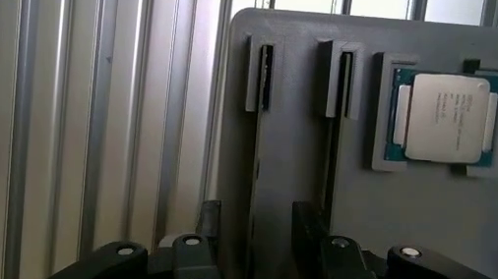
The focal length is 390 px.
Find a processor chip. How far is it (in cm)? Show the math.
Location: (448, 102)
Edges: (442, 161), (452, 74)
Size in pixels = √((452 − 442)² + (161 − 74)²) = 88 px
True size ≈ 4.2 cm
Depth = focal length × true size / size in pixels = 390 × 4.2 / 88 = 18.6 cm
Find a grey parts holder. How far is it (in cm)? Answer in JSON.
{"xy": [310, 82], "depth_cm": 19.7}
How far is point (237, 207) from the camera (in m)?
0.205
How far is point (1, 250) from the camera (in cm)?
21.1
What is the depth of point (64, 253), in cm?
21.1
